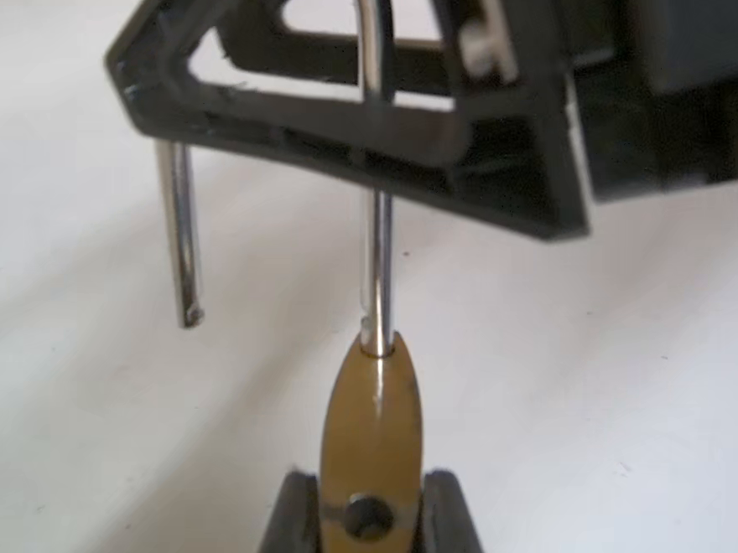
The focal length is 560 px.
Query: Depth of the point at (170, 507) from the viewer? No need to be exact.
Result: Its depth is about 20 cm.
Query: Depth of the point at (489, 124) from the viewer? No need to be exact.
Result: Its depth is about 6 cm.
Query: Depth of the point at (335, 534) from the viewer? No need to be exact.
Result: Its depth is about 8 cm.
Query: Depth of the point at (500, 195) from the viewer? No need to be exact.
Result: Its depth is about 7 cm.
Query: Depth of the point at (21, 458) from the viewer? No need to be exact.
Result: Its depth is about 20 cm.
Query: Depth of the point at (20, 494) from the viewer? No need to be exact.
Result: Its depth is about 20 cm.
